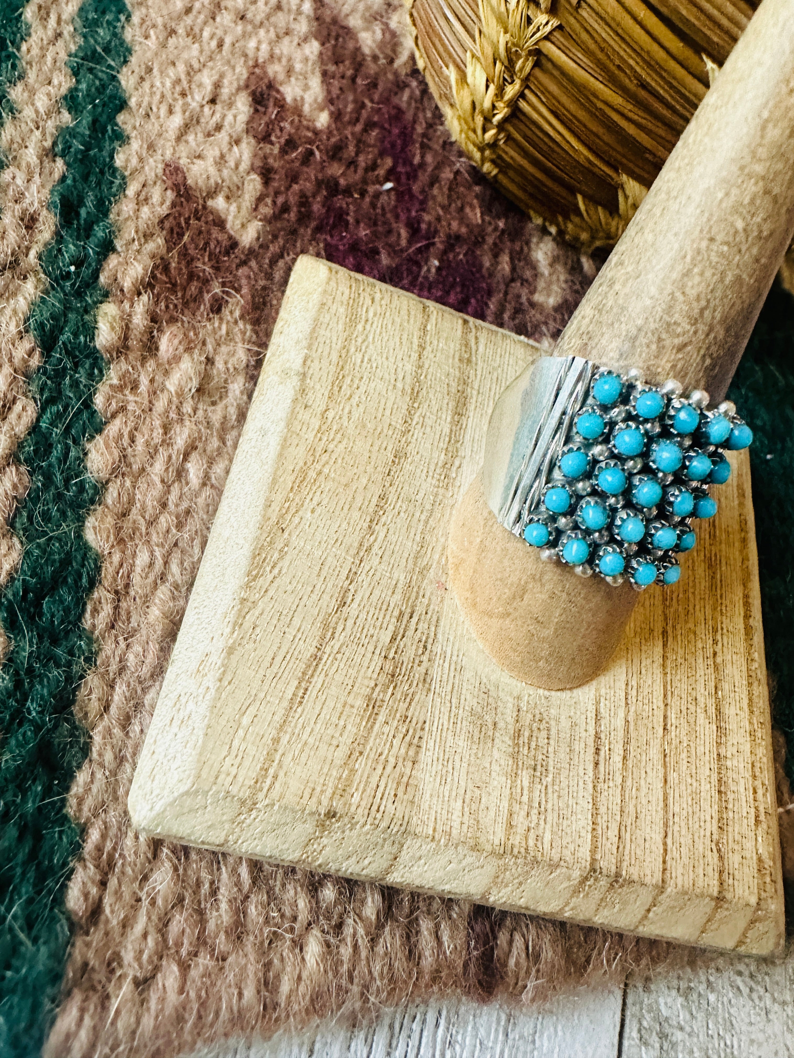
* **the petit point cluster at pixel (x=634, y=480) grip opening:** 2 centimeters
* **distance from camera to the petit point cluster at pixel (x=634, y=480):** 12 centimeters
